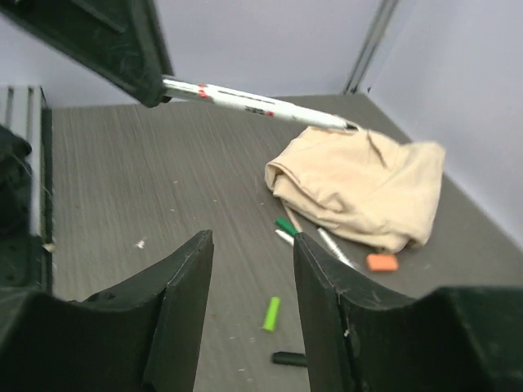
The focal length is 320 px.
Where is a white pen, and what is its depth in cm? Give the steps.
Position in the image: (237, 100)
Opposite edges: (164, 85), (352, 124)
Span in pixels = √((352 − 164)² + (124 − 85)²) = 192 px
Actual span ≈ 10.2 cm
Depth = focal length × actual span ÷ span in pixels = 320 × 10.2 ÷ 192 = 17.0 cm
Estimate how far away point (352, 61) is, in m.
0.820
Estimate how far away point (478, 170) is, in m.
0.615
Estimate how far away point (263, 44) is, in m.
0.695
